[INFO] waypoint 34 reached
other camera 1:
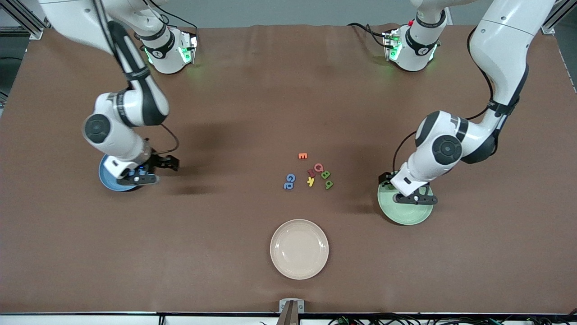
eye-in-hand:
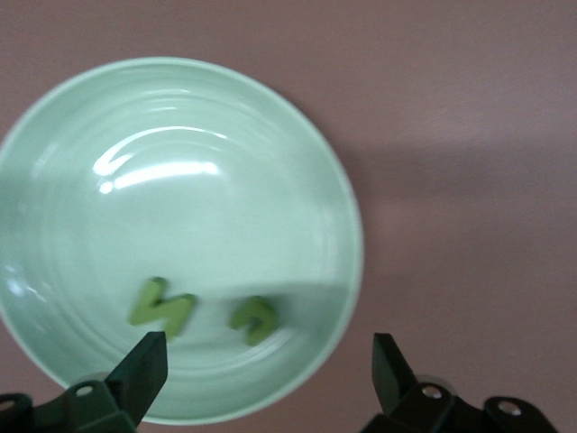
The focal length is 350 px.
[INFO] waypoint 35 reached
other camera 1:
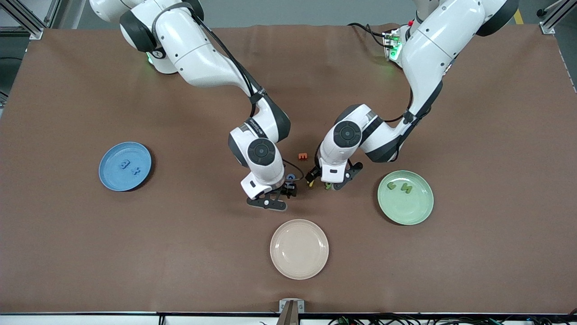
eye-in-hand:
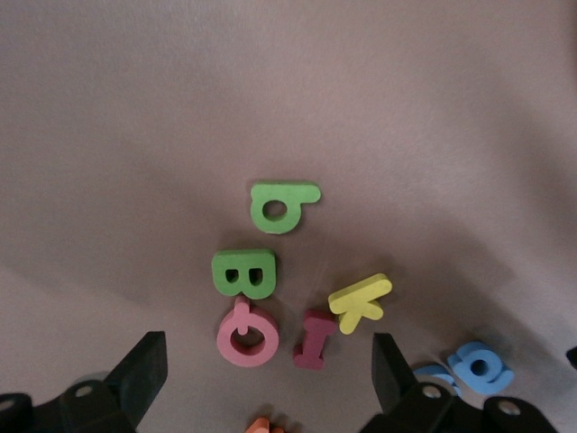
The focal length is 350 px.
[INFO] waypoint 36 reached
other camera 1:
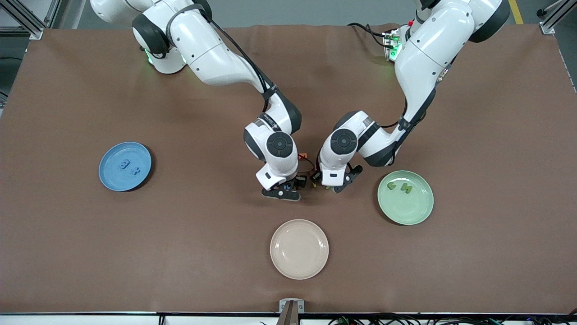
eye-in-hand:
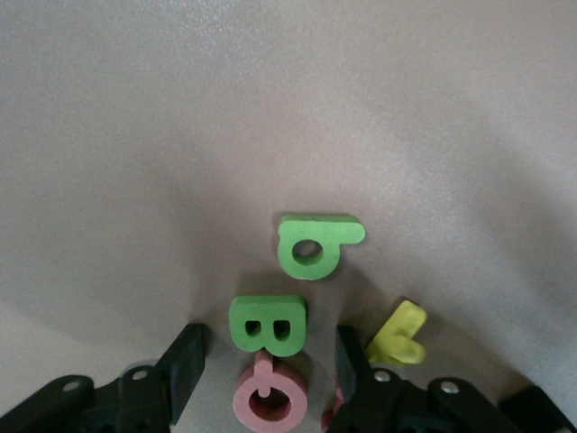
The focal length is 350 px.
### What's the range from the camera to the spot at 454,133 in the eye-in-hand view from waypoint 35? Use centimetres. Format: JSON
{"answer_cm": 16.5}

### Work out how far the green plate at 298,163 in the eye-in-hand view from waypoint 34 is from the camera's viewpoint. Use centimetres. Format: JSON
{"answer_cm": 19.1}

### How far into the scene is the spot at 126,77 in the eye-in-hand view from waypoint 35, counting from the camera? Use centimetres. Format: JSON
{"answer_cm": 15.4}

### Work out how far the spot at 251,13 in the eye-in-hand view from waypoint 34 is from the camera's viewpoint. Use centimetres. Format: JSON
{"answer_cm": 19.0}

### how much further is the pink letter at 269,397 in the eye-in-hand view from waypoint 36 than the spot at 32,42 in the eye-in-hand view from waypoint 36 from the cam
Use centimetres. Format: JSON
{"answer_cm": 3.6}

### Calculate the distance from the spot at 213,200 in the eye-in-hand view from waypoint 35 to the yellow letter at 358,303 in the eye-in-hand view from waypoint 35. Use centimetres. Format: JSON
{"answer_cm": 9.0}

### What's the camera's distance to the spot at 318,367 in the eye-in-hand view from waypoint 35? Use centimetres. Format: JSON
{"answer_cm": 18.9}

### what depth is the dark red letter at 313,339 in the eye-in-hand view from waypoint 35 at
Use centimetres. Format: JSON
{"answer_cm": 18.4}

